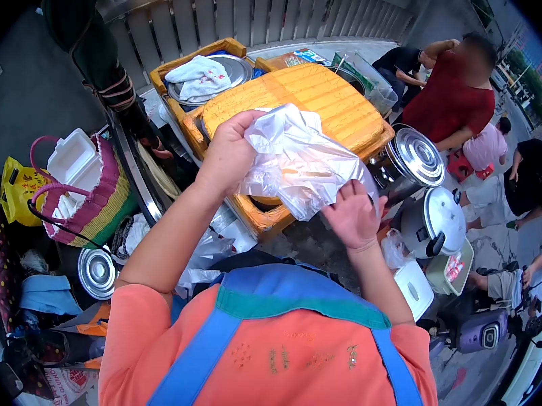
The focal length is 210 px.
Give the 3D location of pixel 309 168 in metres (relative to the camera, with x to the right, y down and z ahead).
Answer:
(0.049, -0.044, 0.263)

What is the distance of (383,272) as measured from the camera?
33.2cm

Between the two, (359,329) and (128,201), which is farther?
(128,201)

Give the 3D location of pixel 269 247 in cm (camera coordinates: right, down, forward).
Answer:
(-1.2, 29.3, 136.0)

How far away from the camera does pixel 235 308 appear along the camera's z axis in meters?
0.216

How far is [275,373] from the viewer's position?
155mm

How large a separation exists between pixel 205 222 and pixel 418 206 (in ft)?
3.648

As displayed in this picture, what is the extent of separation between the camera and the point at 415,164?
0.693m

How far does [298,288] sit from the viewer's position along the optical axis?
0.295 m

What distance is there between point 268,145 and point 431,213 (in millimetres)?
864

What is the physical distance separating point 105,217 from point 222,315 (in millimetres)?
524

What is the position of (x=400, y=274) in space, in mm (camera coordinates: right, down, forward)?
(658, 357, 861)

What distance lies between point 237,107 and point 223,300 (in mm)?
501

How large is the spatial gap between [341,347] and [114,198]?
625 mm

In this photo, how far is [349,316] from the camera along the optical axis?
22.4 cm

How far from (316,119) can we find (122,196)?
0.582 m

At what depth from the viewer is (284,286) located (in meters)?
0.293

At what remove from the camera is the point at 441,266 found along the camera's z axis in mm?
822

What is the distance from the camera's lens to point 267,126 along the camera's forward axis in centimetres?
22.0
